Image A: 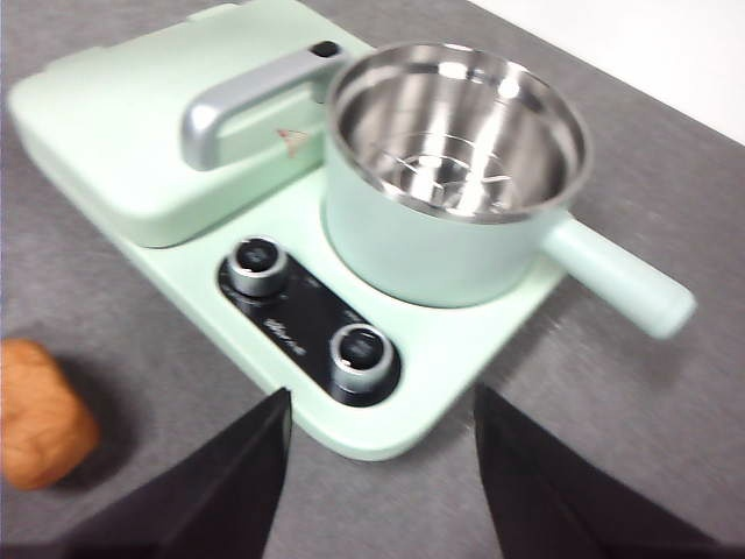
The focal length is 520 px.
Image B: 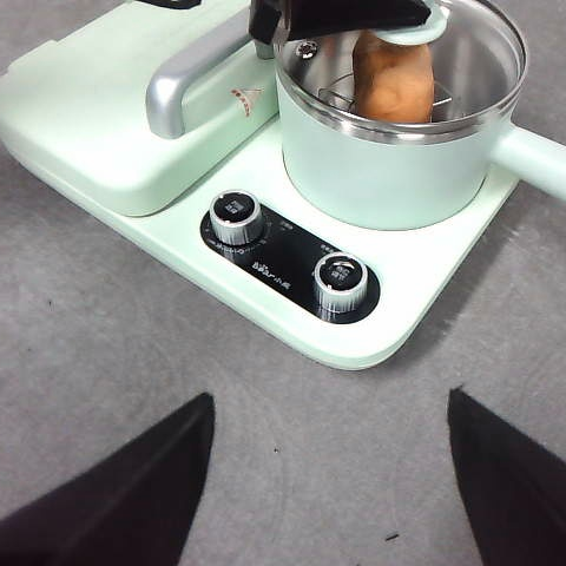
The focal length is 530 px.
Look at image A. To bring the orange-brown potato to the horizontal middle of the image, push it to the right.
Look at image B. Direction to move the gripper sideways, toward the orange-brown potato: right.
